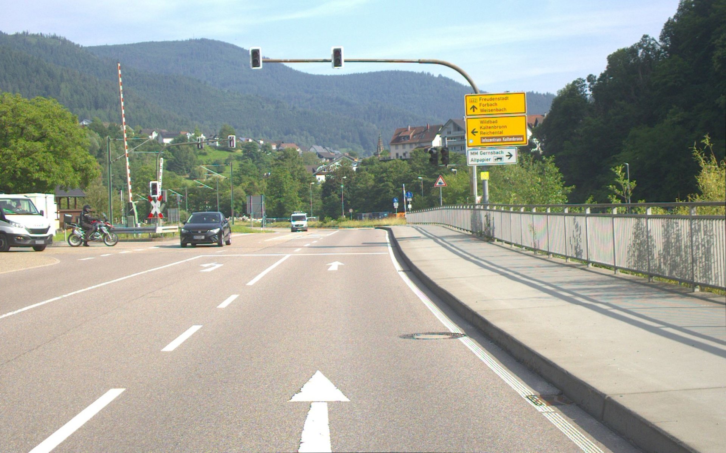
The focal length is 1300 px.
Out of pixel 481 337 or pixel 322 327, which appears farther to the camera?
pixel 322 327

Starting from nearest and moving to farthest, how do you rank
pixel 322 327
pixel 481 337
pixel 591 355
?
pixel 591 355 < pixel 481 337 < pixel 322 327

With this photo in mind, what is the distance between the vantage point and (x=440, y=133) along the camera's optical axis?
154 feet

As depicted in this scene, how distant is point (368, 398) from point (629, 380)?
2085mm

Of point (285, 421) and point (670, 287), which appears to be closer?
point (285, 421)

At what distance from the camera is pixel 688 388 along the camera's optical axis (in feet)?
31.5

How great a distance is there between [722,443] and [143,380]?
589 centimetres

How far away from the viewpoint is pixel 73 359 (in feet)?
43.7

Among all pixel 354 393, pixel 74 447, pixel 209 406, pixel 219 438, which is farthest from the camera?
pixel 354 393

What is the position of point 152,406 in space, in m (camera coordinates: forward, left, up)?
(10.00, 1.61, -1.42)

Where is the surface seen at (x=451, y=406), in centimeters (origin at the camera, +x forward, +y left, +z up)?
(1020, -72, -144)

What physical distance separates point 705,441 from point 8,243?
144 ft

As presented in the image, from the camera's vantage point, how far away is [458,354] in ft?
45.3

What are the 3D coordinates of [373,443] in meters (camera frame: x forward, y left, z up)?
(8.44, -0.08, -1.44)

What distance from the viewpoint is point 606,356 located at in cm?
1165

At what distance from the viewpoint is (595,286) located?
67.9ft

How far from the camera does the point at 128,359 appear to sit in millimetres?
13319

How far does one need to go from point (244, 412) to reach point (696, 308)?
7.90 metres

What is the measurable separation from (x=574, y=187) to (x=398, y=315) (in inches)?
1093

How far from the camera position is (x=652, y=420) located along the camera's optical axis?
330 inches

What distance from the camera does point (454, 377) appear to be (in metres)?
11.9

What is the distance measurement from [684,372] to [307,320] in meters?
8.32

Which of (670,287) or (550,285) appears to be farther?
(550,285)
